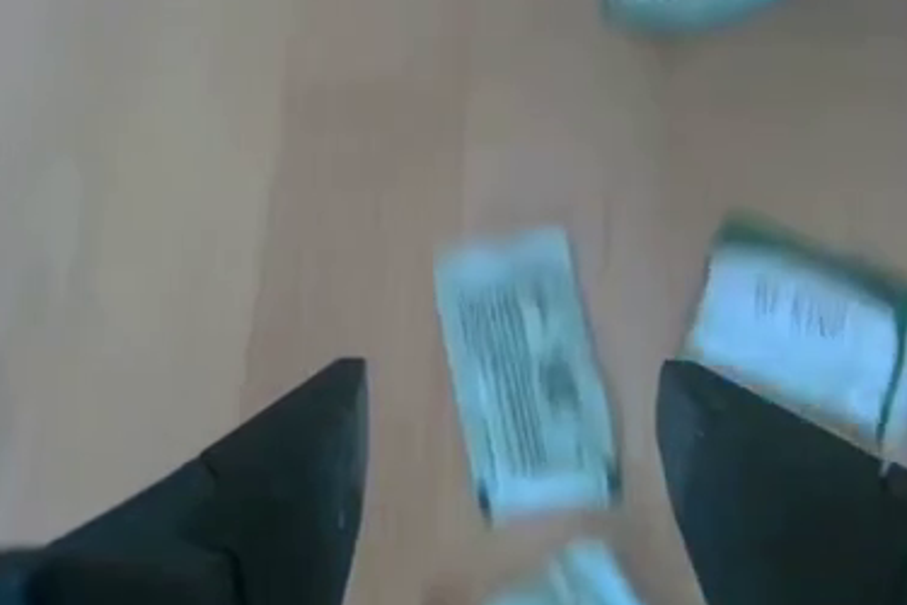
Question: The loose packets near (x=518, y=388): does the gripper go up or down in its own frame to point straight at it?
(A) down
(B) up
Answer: A

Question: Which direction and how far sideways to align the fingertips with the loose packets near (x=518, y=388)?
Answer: 1.0 cm right

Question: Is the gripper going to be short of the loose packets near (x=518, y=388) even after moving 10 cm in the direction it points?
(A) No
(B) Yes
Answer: A

